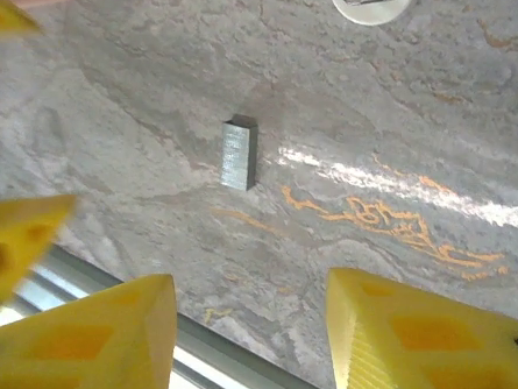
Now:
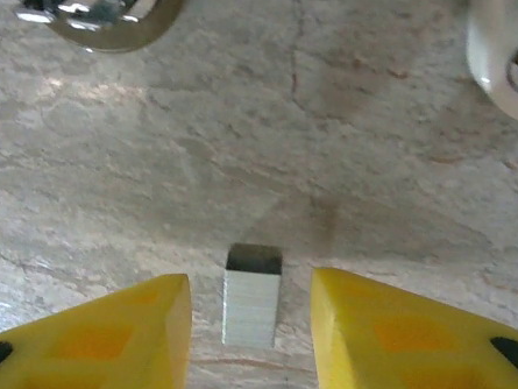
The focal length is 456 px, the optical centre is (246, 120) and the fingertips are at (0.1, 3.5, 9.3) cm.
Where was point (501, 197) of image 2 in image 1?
[373, 89]
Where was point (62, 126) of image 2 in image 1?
[165, 34]
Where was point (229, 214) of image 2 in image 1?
[232, 92]
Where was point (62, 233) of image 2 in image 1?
[157, 100]
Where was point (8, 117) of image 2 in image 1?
[146, 29]
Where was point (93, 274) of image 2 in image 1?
[168, 130]
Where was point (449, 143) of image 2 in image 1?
[339, 49]
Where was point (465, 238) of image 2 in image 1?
[357, 121]
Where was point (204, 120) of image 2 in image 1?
[222, 31]
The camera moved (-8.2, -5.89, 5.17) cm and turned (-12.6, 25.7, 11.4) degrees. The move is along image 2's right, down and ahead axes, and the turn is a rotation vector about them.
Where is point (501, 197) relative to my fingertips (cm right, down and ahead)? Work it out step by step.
In image 1: (373, 89)
Lens distortion: small
With the camera's turn undone = (373, 89) rotated by (12.6, -25.7, -11.4) degrees = (147, -19)
Parallax in x = 147 - 501 = -354 px
Pixels from centre = 147 - 246 = -99 px
Depth = (focal length · move right - pixels from centre · move ahead) / parallax = (456 · (-8.2) - (-99) · 5.17) / (-354) = (-3739.2 - (-511.83)) / (-354) = -3227.37 / (-354) = 9.1 cm
Right of the camera = (x - centre x) · depth / focal length = (501 - 246) · 9.1 / 456 = 5.1 cm
Down from the camera = (y - centre y) · depth / focal length = (197 - 120) · 9.1 / 456 = 1.5 cm
From the fingertips = (right, down, depth) - fingertips = (5.1, 1.5, 9.1) - (0.1, 3.5, 9.3) = (5.0, -2.0, -0.2) cm
Between the fingers? no
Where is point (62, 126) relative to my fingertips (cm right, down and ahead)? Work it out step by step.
In image 1: (165, 34)
Lens distortion: small
With the camera's turn undone = (165, 34) rotated by (12.6, -25.7, -11.4) degrees = (-134, -63)
Parallax in x = -134 - 62 = -196 px
Pixels from centre = -134 - 246 = -380 px
Depth = (focal length · move right - pixels from centre · move ahead) / parallax = (456 · (-8.2) - (-380) · 5.17) / (-196) = (-3739.2 - (-1964.6)) / (-196) = -1774.6 / (-196) = 9.1 cm
Right of the camera = (x - centre x) · depth / focal length = (62 - 246) · 9.1 / 456 = -3.7 cm
Down from the camera = (y - centre y) · depth / focal length = (126 - 120) · 9.1 / 456 = 0.1 cm
From the fingertips = (right, down, depth) - fingertips = (-3.7, 0.1, 9.1) - (0.1, 3.5, 9.3) = (-3.8, -3.4, -0.2) cm
Between the fingers? no
